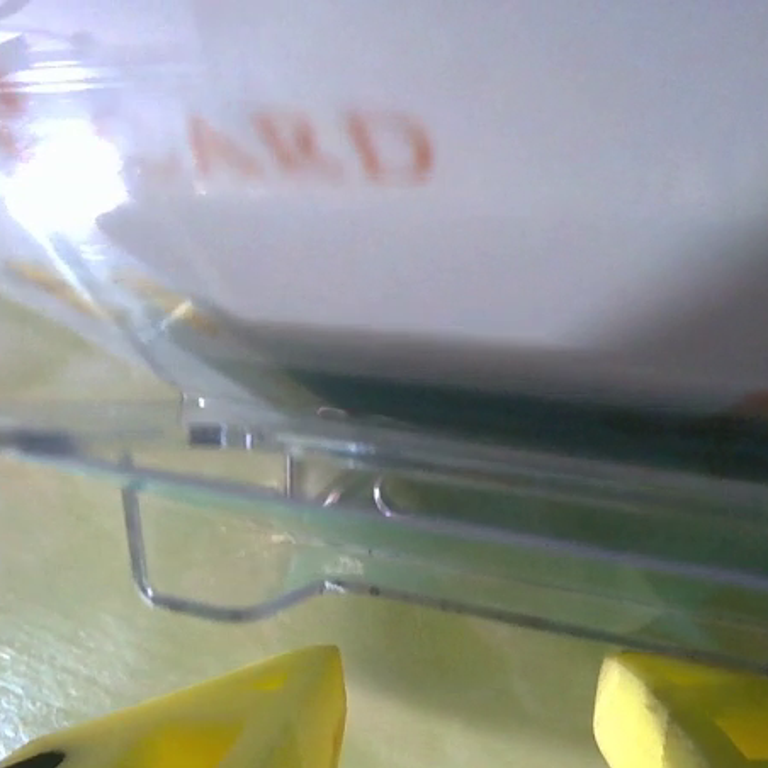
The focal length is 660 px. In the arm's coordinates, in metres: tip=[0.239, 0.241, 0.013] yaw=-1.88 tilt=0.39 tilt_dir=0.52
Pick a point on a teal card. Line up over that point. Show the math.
Teal card: at (481, 406)
Where the gripper would land: (485, 660)
Gap right in the picture ≈ 0.001 m
Gap up in the picture ≈ 0.037 m
Picture right, in the arm's axes = (cos(yaw), sin(yaw)) = (cos(-1.88), sin(-1.88)) = (-0.304, -0.953)
Picture up, in the arm's axes = (-sin(yaw), cos(yaw)) = (0.953, -0.304)
Move = gap right · picture right + gap up · picture up = 0.001 · (-0.304, -0.953) + 0.037 · (0.953, -0.304) = (0.035, -0.012) m
Target = tip + move = (0.239, 0.241) + (0.035, -0.012) = (0.274, 0.229) m
Distance to move = √(0.035² + (-0.012)²) = 0.037 m
Lined up before moving (within 0.02 m)? 0.037 ≥ 0.02, so no
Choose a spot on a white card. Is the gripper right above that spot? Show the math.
White card: at (600, 223)
Where the gripper would land: (485, 660)
Gap right in the picture ≈ 0.017 m
Gap up in the picture ≈ 0.059 m
Picture right, in the arm's axes = (cos(yaw), sin(yaw)) = (cos(-1.88), sin(-1.88)) = (-0.304, -0.953)
Picture up, in the arm's axes = (-sin(yaw), cos(yaw)) = (0.953, -0.304)
Move = gap right · picture right + gap up · picture up = 0.017 · (-0.304, -0.953) + 0.059 · (0.953, -0.304) = (0.051, -0.034) m
Target = tip + move = (0.239, 0.241) + (0.051, -0.034) = (0.290, 0.207) m
Distance to move = √(0.051² + (-0.034)²) = 0.061 m
Lined up (within 0.02 m)? 0.061 ≥ 0.02, so no
